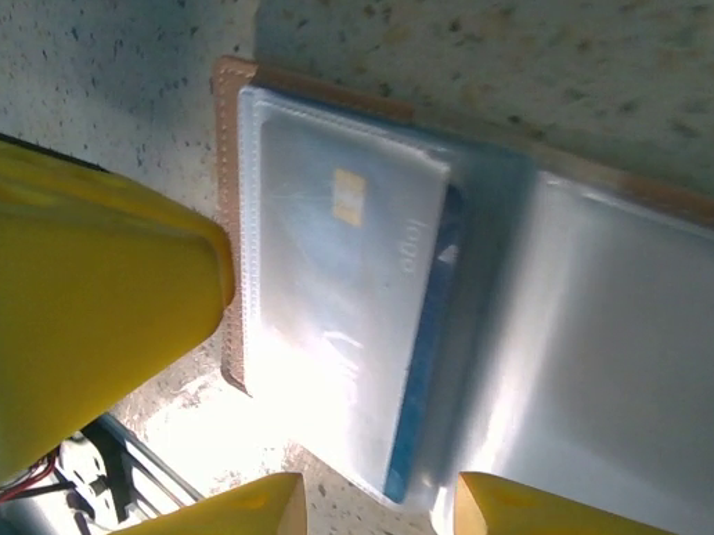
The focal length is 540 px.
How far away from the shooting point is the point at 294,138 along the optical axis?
117 millimetres

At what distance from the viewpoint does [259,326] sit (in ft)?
0.494

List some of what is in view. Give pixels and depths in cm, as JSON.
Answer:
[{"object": "card", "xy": [342, 308], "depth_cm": 12.4}]

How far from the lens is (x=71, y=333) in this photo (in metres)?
0.069

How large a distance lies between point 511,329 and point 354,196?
0.133 ft

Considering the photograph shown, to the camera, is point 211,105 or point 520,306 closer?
point 520,306

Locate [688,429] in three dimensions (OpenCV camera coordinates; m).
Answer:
(0.054, 0.026, 0.085)

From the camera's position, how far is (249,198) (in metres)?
0.135

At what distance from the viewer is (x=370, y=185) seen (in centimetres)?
10.7

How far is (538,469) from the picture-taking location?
4.08 inches

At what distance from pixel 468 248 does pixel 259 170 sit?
55 millimetres

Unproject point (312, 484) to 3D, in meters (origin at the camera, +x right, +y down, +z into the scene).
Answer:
(-0.016, 0.076, 0.185)

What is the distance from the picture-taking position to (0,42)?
0.228 m

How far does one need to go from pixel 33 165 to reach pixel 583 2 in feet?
0.316

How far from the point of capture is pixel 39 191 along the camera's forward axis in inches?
3.14

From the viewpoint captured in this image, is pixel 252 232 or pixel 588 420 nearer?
pixel 588 420

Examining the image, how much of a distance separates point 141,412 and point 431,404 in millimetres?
194

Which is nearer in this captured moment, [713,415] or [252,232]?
[713,415]
